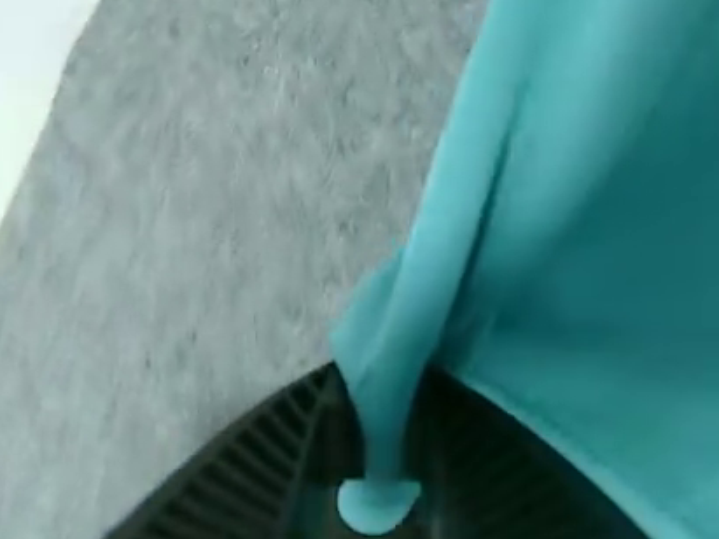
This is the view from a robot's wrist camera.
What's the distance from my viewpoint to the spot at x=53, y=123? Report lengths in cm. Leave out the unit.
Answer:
36.8
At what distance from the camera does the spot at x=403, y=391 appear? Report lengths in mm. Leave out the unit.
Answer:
133
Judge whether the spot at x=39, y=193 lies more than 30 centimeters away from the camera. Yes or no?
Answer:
Yes
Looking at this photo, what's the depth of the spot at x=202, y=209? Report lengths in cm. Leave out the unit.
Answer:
29.9
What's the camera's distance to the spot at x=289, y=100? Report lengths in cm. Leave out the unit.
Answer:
27.0
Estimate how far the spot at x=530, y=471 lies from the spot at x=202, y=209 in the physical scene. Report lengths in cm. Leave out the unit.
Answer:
21.9
